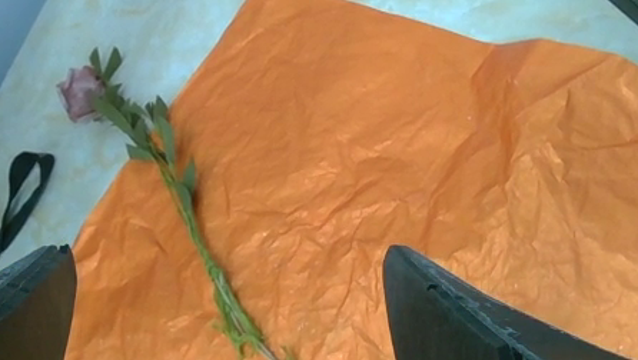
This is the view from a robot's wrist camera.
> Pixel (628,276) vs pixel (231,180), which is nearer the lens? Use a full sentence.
Between pixel (628,276) and pixel (231,180), the lens is nearest to pixel (628,276).
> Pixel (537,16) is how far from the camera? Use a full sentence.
From the viewpoint of this photo, pixel (537,16) is 43.5 cm away.
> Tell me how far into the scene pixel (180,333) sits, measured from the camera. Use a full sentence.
Pixel (180,333) is at a depth of 44.7 cm.
